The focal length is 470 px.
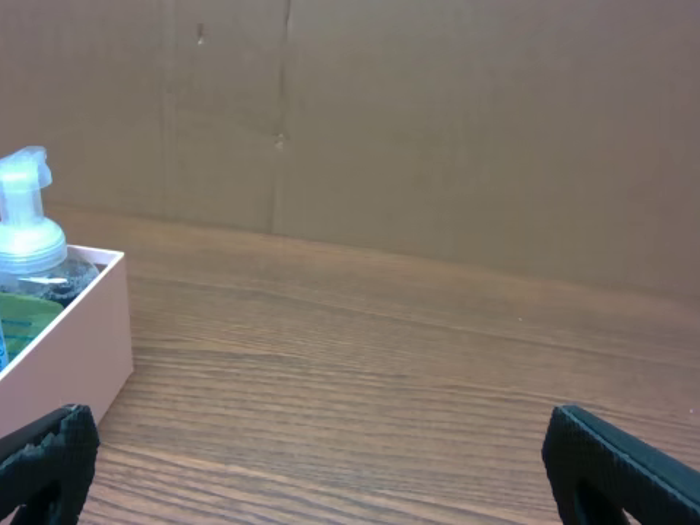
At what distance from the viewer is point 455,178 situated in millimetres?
590

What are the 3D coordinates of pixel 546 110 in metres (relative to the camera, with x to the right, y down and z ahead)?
(0.221, -0.173, 0.552)

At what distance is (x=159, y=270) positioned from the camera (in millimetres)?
502

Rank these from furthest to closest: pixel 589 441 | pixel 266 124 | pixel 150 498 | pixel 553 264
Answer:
pixel 553 264
pixel 266 124
pixel 150 498
pixel 589 441

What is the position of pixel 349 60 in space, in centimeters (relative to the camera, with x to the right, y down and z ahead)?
(-0.2, -22.8, 53.4)

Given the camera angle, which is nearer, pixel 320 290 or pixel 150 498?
pixel 150 498

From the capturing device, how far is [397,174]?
1.937 feet

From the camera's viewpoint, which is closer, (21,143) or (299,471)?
(299,471)

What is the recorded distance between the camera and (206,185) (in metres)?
0.605

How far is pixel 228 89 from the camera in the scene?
551 millimetres

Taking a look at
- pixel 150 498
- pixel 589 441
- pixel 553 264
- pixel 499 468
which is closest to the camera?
pixel 589 441

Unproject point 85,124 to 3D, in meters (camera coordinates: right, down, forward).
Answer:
(-0.336, -0.175, 0.573)

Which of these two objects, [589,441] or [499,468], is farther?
[499,468]

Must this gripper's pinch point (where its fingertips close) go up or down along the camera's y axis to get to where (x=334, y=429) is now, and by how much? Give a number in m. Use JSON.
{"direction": "down", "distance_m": 0.086}

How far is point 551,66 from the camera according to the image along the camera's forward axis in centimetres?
53.2

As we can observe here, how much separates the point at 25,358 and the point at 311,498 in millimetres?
180

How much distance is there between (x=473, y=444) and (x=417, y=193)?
13.06 inches

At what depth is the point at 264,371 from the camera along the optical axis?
1.264ft

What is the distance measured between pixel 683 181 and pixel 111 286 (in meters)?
0.627

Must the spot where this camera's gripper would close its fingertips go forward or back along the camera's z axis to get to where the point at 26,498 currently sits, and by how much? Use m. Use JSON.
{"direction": "back", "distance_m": 0.024}

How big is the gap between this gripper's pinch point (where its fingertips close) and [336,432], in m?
0.260

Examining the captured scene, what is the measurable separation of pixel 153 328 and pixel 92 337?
127mm

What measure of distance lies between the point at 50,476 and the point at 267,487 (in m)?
0.236

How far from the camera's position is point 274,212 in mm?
618

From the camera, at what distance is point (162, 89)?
0.552 metres

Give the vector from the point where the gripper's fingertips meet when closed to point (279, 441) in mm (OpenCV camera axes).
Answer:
(-41, 88, 228)

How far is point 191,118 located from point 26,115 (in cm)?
21.8
